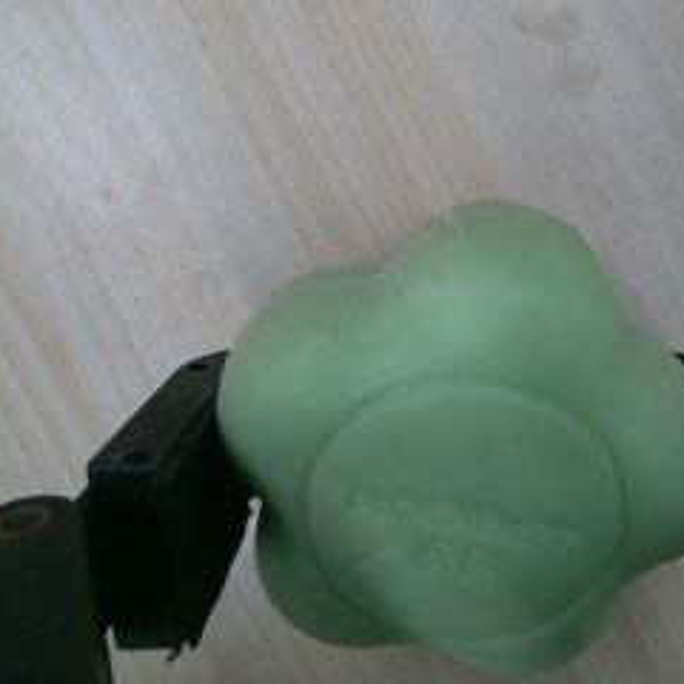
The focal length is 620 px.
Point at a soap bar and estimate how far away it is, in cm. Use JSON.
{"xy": [474, 446], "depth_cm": 6.5}
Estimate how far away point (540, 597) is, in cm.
7.0
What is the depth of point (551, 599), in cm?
7.0
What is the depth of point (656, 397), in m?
0.07
